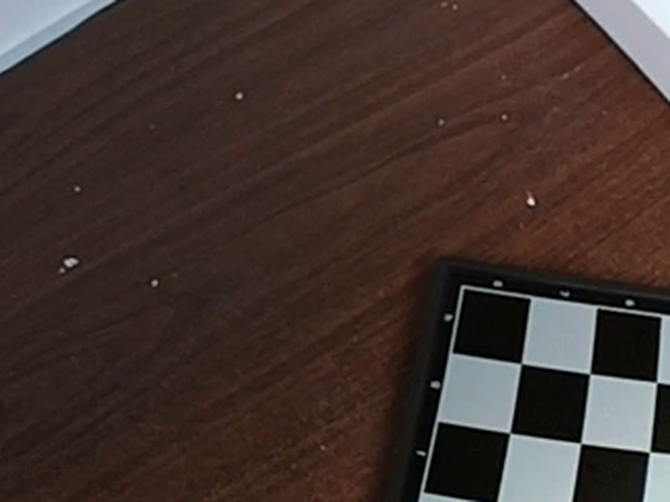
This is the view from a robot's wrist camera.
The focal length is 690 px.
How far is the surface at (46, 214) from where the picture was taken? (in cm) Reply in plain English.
38.5 cm, roughly.
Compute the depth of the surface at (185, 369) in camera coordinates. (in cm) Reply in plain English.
Maybe 33.5 cm.
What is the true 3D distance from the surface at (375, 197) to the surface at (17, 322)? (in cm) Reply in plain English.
It's about 21.1 cm.
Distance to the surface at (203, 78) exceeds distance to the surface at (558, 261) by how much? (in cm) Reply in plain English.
Roughly 7.9 cm.
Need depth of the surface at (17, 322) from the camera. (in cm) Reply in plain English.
About 35.7 cm from the camera.
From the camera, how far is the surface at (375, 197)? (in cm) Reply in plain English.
36.0 cm from the camera.
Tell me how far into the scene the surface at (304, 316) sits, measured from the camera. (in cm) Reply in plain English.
That's 33.9 cm.
